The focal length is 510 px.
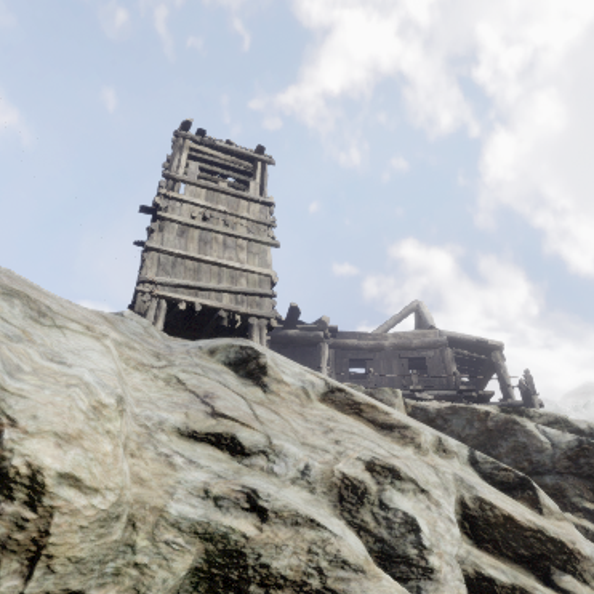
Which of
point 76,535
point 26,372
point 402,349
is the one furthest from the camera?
point 402,349

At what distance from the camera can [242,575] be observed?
3.17 m

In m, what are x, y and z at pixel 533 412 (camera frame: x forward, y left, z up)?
(8.82, -3.84, -1.93)

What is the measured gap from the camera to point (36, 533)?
2.18m

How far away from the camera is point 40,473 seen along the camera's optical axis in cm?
220

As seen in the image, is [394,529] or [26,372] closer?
[26,372]

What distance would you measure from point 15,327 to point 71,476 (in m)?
1.21

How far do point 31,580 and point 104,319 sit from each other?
9.84 ft

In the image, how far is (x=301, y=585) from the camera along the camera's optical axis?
332 cm

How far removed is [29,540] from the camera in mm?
2162

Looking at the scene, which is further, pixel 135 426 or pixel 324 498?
pixel 324 498

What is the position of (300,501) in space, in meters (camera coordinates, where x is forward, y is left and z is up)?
(3.83, -0.01, -1.56)

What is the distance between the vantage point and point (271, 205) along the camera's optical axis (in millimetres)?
15585

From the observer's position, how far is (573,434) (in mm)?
7992

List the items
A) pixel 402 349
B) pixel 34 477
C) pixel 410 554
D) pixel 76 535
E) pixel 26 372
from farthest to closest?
pixel 402 349 > pixel 410 554 > pixel 26 372 > pixel 76 535 > pixel 34 477

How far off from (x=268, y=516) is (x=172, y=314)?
10714mm

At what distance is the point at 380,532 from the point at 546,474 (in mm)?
4836

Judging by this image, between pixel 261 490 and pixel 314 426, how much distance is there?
1.58 meters

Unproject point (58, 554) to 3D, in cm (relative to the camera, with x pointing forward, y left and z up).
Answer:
(230, 115, -124)

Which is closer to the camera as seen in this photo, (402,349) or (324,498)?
(324,498)

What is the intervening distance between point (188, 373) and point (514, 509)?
3492 millimetres

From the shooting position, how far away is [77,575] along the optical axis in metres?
2.42

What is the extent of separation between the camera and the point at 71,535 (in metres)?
2.35
